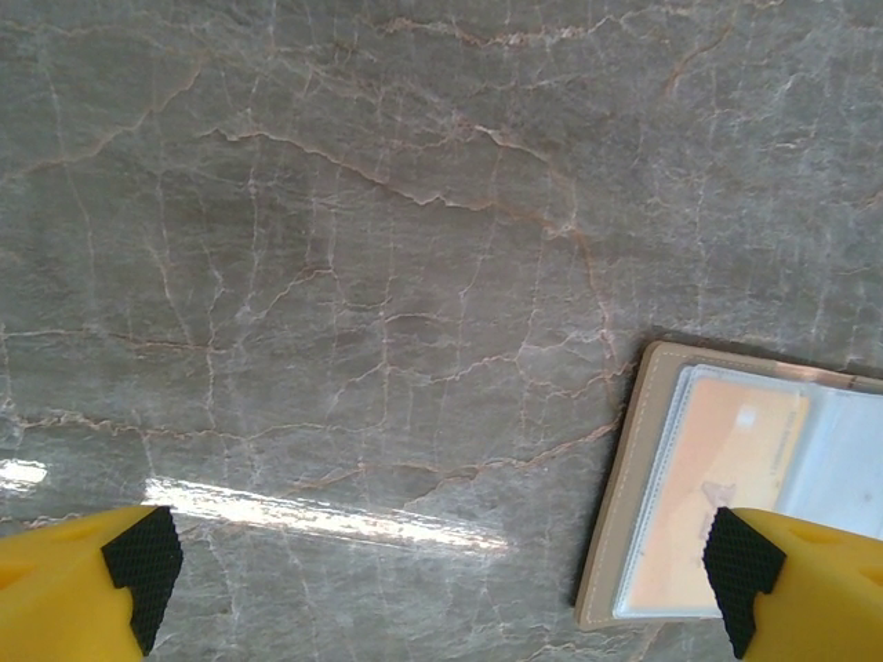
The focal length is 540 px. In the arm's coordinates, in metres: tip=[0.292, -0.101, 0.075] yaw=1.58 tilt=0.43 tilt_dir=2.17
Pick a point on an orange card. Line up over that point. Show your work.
Orange card: pixel (725, 462)
Where the gripper would land: (361, 411)
Error right in the image ≈ 0.124 m
Error up in the image ≈ -0.033 m
Image right, in the arm's axes = (cos(yaw), sin(yaw)) = (cos(1.58), sin(1.58)) = (-0.009, 1.000)
Image up, in the arm's axes = (-sin(yaw), cos(yaw)) = (-1.000, -0.009)
Move = error right · image right + error up · image up = 0.124 · (-0.009, 1.000) + (-0.033) · (-1.000, -0.009) = (0.032, 0.124) m
Target = tip + move = (0.292, -0.101) + (0.032, 0.124) = (0.324, 0.023) m
Distance to move = √(0.032² + 0.124²) = 0.128 m
Already lined up (within 0.02 m)? 0.128 ≥ 0.02, so no
